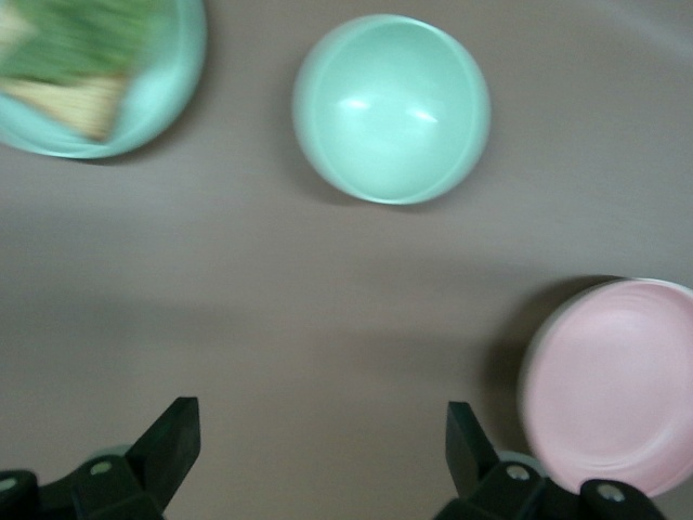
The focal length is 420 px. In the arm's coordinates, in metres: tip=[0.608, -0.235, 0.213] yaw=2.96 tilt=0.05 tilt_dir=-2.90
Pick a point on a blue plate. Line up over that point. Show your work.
Blue plate: at (159, 92)
Where the gripper would land: (328, 318)
Offset right in the picture ≈ -0.133 m
Offset up in the picture ≈ 0.194 m
Picture right, in the arm's axes = (cos(yaw), sin(yaw)) = (cos(2.96), sin(2.96)) = (-0.984, 0.181)
Picture up, in the arm's axes = (-sin(yaw), cos(yaw)) = (-0.181, -0.984)
Move = offset right × picture right + offset up × picture up = -0.133 × (-0.984, 0.181) + 0.194 × (-0.181, -0.984) = (0.096, -0.215) m
New position = tip + move = (0.608, -0.235) + (0.096, -0.215) = (0.704, -0.450) m
Length of the move = √(0.096² + (-0.215)²) = 0.235 m
Lined up before moving (within 0.02 m)? 0.235 ≥ 0.02, so no
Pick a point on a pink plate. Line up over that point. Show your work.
Pink plate: at (607, 385)
Where the gripper would land: (328, 318)
Offset right in the picture ≈ 0.250 m
Offset up in the picture ≈ -0.065 m
Picture right, in the arm's axes = (cos(yaw), sin(yaw)) = (cos(2.96), sin(2.96)) = (-0.984, 0.181)
Picture up, in the arm's axes = (-sin(yaw), cos(yaw)) = (-0.181, -0.984)
Move = offset right × picture right + offset up × picture up = 0.250 × (-0.984, 0.181) + (-0.065) × (-0.181, -0.984) = (-0.234, 0.109) m
New position = tip + move = (0.608, -0.235) + (-0.234, 0.109) = (0.374, -0.126) m
Length of the move = √((-0.234)² + 0.109²) = 0.258 m
Lined up before moving (within 0.02 m)? 0.258 ≥ 0.02, so no
